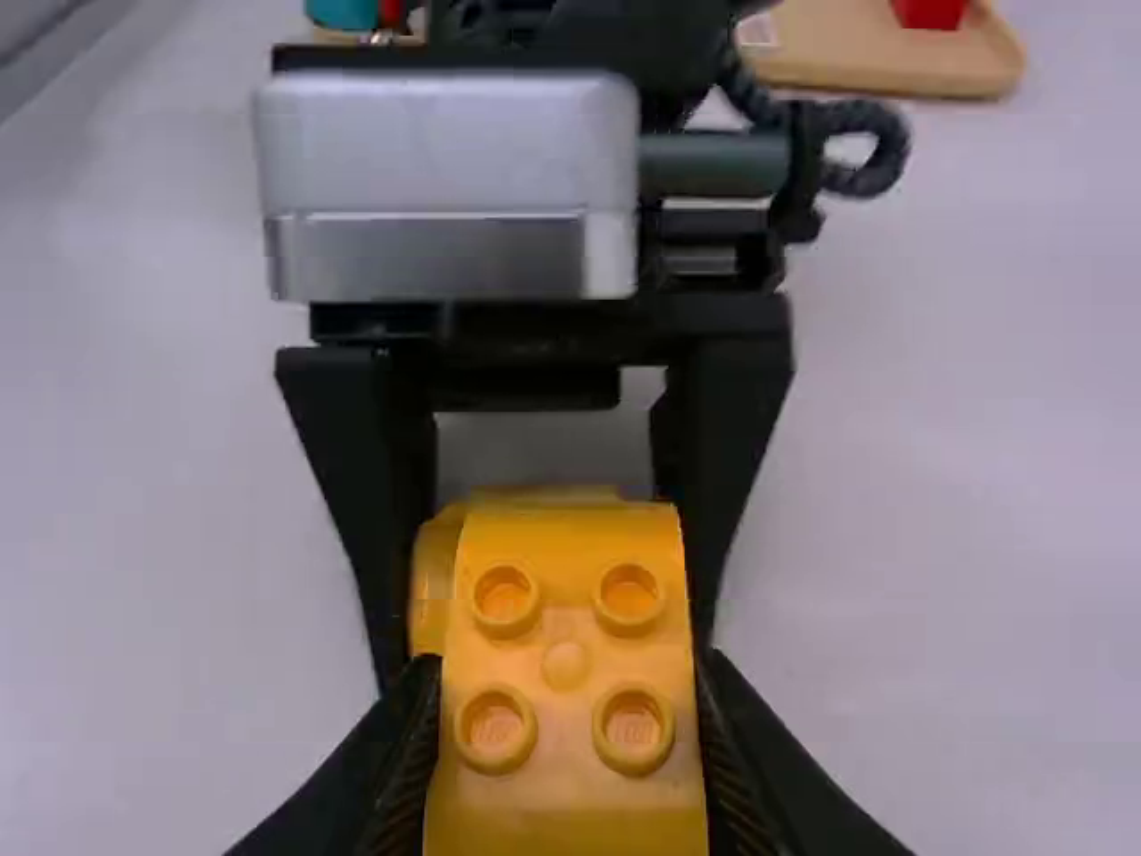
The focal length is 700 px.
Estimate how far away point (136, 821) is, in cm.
14.5
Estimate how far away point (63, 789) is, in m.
0.15
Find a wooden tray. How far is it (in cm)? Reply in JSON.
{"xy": [853, 45], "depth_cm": 38.8}
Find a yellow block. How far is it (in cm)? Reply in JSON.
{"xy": [560, 632], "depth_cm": 8.8}
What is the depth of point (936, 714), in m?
0.16
